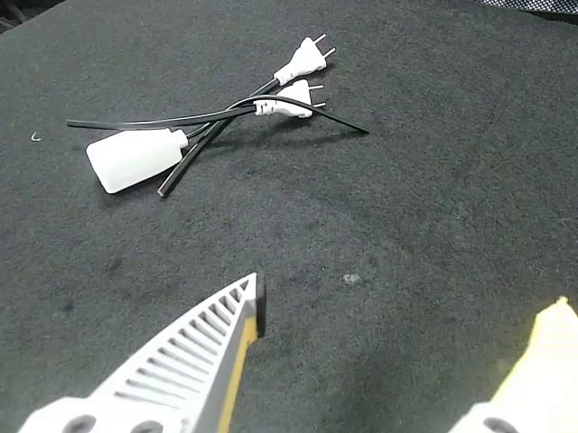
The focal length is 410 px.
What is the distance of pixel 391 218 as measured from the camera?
0.228 metres

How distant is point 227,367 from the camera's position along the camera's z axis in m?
0.093

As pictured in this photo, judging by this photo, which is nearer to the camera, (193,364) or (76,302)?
(193,364)

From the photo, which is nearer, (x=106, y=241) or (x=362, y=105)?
(x=106, y=241)

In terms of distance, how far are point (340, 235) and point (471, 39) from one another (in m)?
0.211

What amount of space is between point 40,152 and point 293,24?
21.3cm

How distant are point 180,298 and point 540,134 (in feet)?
0.790

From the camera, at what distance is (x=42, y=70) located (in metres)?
0.306

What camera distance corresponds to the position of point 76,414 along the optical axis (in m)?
0.072

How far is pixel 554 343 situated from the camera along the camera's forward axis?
83 millimetres

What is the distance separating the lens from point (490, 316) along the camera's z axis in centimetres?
19.5

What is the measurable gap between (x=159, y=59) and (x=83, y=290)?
18.8 cm

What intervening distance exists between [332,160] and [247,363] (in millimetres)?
130

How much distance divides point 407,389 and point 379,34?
0.859ft

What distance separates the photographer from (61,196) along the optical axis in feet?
0.787

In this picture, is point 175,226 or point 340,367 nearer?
point 340,367

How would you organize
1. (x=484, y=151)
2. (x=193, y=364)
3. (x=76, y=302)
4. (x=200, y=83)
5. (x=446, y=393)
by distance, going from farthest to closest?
(x=200, y=83), (x=484, y=151), (x=76, y=302), (x=446, y=393), (x=193, y=364)

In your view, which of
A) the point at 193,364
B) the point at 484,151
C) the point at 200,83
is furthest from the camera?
the point at 200,83

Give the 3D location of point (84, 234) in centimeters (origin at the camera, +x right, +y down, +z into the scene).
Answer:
(-10.6, 1.2, 22.5)

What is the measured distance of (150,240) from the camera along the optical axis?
22.2 cm

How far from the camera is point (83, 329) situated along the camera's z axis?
196mm

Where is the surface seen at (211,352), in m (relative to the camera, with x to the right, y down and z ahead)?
(-0.015, 0.032, 0.095)

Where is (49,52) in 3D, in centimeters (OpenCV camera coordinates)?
(-17.8, -12.3, 31.9)
